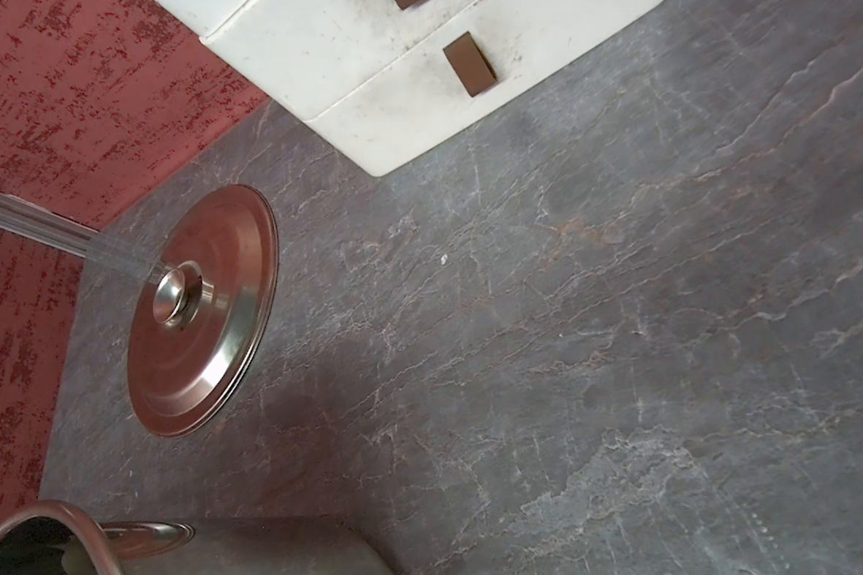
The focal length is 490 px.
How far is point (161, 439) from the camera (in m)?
0.51
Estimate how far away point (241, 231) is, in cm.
51.1
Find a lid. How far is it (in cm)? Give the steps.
Location: (209, 290)
Edge pixels: (149, 430), (256, 191)
Apparent size = sqrt((256 - 149)^2 + (430 - 191)^2) = 262 px
Actual size: about 26.0 cm
Depth = focal length * actual size / apparent size = 490 * 26.0 / 262 = 48.6 cm
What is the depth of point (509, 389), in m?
0.31
